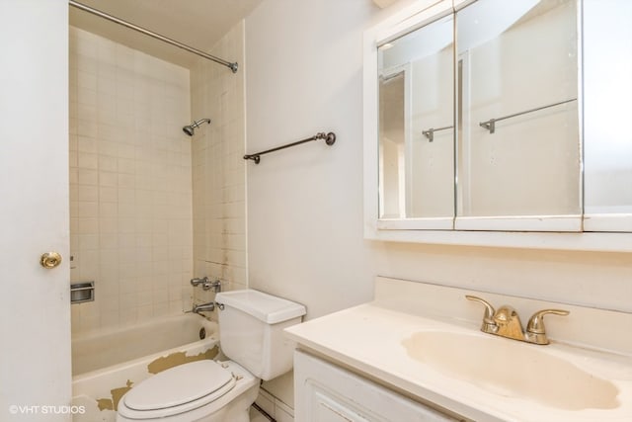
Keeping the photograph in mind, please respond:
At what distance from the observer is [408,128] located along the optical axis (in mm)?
1083

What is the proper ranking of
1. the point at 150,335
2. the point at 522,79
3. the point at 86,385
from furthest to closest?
the point at 150,335
the point at 86,385
the point at 522,79

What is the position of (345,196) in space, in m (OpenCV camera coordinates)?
(0.12, -0.06, 1.26)

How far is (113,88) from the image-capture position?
2.08 m

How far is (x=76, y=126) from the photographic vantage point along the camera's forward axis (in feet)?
6.35

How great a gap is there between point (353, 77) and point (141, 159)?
1.74 metres

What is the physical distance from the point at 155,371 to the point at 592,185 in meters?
1.91

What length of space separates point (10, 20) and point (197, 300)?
1899mm

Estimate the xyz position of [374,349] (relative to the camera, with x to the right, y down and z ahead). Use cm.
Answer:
(14, 34, 73)

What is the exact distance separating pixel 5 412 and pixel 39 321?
1.11 feet

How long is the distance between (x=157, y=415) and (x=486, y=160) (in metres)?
1.42

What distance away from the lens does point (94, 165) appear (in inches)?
78.9

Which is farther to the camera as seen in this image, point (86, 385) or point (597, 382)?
point (86, 385)

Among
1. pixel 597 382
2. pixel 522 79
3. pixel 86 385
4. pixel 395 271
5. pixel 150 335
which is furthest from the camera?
pixel 150 335

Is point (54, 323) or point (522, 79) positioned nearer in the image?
point (522, 79)

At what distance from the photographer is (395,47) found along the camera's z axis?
3.46 feet

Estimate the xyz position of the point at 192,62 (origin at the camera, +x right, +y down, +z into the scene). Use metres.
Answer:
(-0.97, -1.16, 2.34)

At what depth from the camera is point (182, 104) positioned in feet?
7.89

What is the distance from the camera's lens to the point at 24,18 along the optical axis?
1212 mm

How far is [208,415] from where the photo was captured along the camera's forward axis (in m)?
1.17

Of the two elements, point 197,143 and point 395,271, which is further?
point 197,143

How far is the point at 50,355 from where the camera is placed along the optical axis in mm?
1247

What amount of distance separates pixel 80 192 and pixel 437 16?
2214 millimetres
